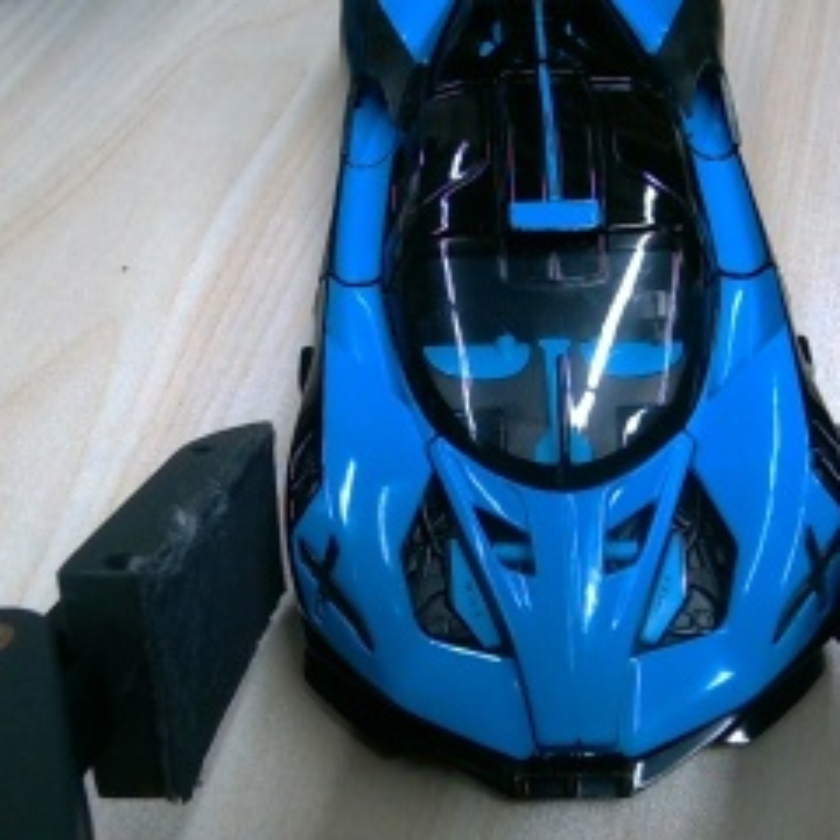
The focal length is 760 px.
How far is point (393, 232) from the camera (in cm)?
9.1
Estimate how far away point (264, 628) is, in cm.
8.9
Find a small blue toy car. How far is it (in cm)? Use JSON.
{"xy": [568, 526], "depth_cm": 7.6}
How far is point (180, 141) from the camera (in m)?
0.153
